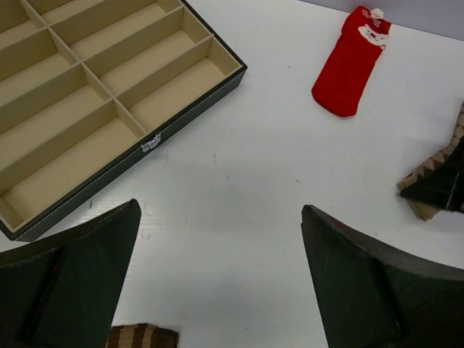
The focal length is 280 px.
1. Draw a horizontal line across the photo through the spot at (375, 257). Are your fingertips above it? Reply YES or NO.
YES
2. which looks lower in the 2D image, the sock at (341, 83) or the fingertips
the fingertips
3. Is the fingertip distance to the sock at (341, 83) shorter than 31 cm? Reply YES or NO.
NO
